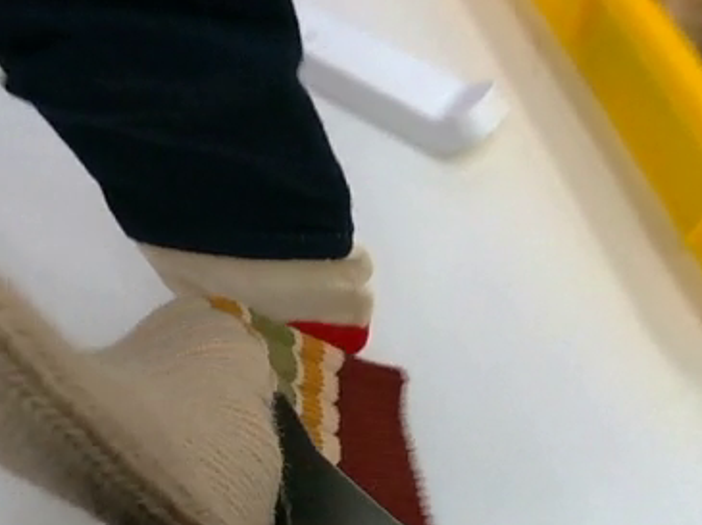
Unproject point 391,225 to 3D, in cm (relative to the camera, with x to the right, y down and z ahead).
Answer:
(1.6, -1.5, 32.6)

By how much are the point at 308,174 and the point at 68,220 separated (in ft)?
0.555

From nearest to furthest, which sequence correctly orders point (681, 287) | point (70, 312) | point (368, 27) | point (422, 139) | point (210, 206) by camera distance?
1. point (210, 206)
2. point (70, 312)
3. point (681, 287)
4. point (422, 139)
5. point (368, 27)

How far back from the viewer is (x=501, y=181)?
1.132 feet

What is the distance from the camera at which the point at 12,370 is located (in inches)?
2.32

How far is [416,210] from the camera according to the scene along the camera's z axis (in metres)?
0.332

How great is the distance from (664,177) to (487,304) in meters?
0.098

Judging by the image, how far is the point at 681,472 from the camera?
0.896ft

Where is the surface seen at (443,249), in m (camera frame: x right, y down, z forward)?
(0.038, -0.005, 0.321)

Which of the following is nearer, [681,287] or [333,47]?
[681,287]

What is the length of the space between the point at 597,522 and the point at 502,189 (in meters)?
0.147

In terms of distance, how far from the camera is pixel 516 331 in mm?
301

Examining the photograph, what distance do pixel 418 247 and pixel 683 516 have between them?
0.139 meters

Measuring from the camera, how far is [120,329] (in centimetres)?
28.5

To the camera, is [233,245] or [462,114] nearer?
[233,245]

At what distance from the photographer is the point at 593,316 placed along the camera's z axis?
12.12 inches

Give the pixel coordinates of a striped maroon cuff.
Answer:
(377, 439)

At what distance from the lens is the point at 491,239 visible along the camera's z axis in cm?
32.6
